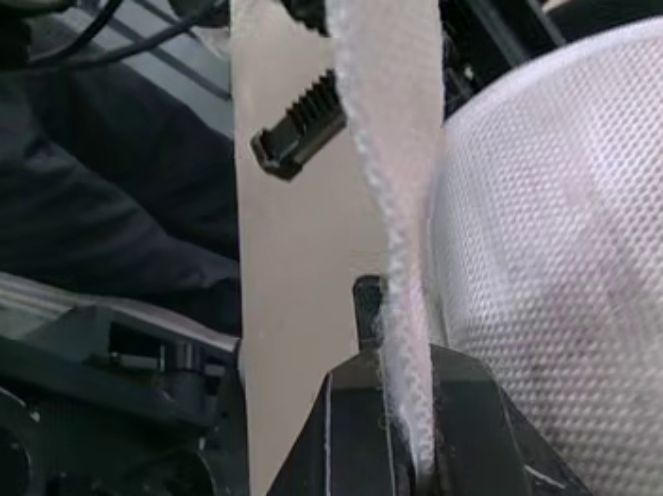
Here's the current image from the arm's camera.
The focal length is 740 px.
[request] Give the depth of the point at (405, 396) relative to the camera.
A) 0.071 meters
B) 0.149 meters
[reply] A
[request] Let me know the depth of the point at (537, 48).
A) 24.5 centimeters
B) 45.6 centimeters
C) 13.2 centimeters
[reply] C
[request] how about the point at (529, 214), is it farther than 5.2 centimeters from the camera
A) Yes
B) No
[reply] A
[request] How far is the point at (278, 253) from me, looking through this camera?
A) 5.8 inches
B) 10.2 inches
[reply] B
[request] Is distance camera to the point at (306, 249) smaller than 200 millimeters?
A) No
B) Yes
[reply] A
